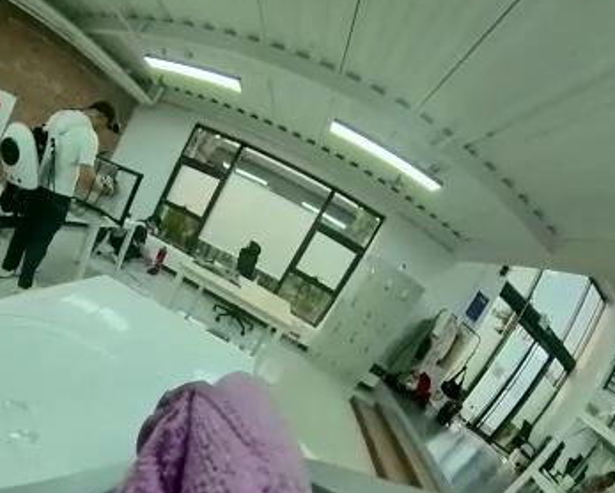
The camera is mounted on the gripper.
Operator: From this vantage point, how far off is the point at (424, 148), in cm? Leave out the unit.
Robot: 294.7
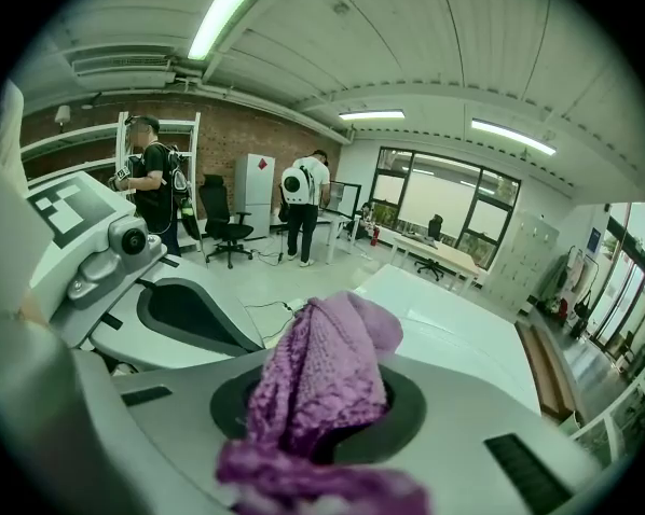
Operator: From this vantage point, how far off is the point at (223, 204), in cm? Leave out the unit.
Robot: 206.7
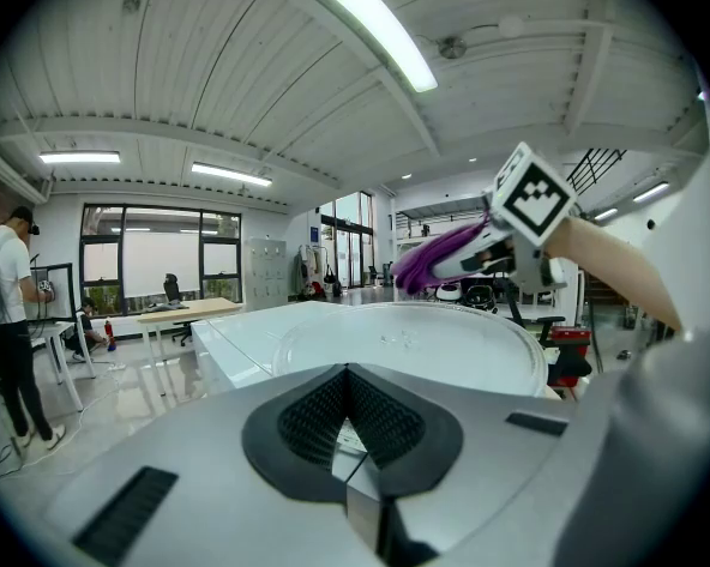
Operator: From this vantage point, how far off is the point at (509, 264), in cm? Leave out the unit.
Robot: 19.4
